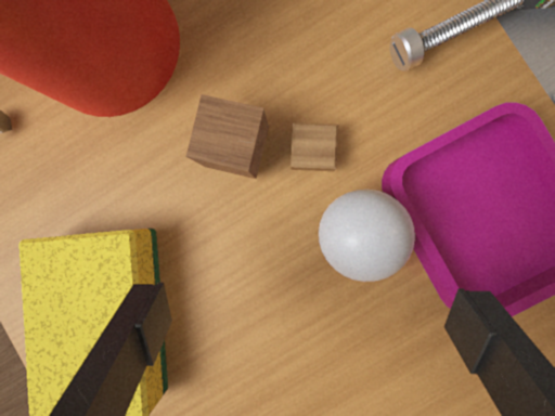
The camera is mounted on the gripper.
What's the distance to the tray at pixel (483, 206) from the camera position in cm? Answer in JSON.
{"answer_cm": 15.8}
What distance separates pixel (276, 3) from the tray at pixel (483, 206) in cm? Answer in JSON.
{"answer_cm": 15.7}
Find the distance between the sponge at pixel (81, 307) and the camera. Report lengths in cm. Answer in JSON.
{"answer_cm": 14.5}
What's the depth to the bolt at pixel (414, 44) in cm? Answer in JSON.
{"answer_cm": 14.6}
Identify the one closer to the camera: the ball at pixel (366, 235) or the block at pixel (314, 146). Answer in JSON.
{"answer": "ball"}
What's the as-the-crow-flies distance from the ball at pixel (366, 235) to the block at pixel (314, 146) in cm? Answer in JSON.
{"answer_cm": 5.6}
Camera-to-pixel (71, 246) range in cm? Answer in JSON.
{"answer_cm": 14.6}
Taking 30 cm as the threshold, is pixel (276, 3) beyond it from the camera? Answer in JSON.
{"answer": false}
